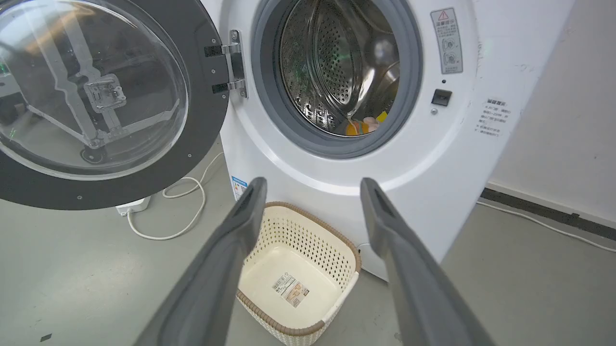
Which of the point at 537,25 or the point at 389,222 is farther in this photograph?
the point at 537,25

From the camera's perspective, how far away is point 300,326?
522mm

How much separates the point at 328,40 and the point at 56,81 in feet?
2.206

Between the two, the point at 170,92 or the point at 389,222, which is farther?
the point at 170,92

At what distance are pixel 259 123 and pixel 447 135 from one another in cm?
40.7

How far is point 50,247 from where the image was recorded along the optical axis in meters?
0.697

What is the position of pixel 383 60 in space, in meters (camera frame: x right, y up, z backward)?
(0.230, 0.336, -0.702)

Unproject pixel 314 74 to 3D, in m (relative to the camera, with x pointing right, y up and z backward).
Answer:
(0.027, 0.339, -0.815)

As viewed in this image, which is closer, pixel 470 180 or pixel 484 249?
pixel 470 180

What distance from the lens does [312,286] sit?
596mm

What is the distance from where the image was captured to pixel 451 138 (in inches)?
13.54

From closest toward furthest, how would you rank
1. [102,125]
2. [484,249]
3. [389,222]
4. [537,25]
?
[389,222] < [537,25] < [102,125] < [484,249]

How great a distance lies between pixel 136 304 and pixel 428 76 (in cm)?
78.7

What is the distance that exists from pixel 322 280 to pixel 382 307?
15.6 cm

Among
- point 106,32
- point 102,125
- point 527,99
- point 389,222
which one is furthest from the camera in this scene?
point 102,125

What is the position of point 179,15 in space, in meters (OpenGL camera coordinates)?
(-0.218, 0.270, -0.395)

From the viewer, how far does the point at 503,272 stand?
0.626 m

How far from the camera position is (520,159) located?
2.445 ft

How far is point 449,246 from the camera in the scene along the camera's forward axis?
0.430 metres

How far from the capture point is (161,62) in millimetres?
371

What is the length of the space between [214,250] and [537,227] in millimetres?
1055

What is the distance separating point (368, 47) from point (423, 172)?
1.617 ft

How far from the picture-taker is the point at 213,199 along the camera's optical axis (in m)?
0.872
